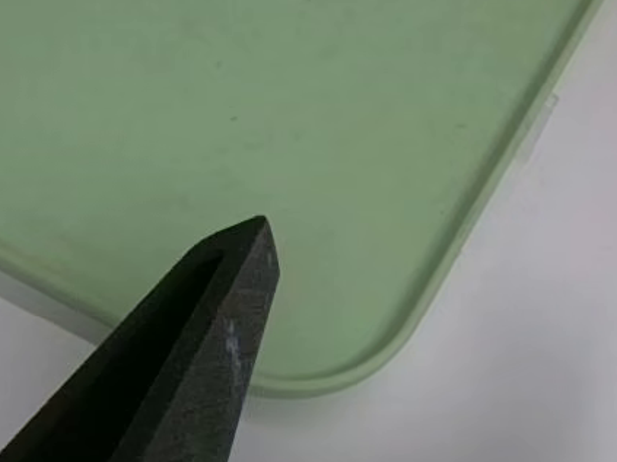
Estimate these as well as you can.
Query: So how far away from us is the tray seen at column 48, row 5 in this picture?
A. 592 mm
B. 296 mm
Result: B
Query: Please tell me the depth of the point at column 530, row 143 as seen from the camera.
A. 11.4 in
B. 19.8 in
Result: A
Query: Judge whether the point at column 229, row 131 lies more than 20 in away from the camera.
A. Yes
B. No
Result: B
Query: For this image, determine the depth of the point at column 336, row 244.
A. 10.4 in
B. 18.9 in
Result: A
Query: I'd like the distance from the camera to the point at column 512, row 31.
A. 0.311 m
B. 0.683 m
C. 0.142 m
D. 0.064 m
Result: A
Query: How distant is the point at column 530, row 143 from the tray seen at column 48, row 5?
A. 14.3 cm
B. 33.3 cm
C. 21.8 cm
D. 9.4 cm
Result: A
